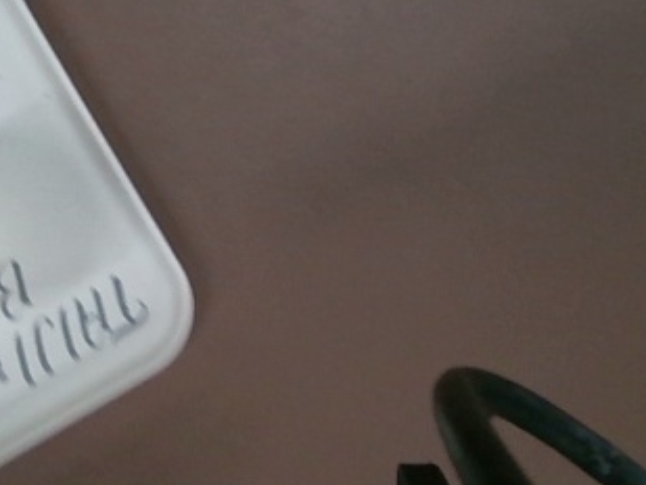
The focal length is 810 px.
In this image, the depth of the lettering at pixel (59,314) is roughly 34.7 centimetres.
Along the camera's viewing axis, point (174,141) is 35.1 centimetres out.
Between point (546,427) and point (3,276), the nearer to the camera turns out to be point (546,427).
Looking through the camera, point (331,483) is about 38.3 centimetres away.
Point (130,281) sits 35.2 centimetres from the camera.
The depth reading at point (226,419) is 36.9 centimetres.
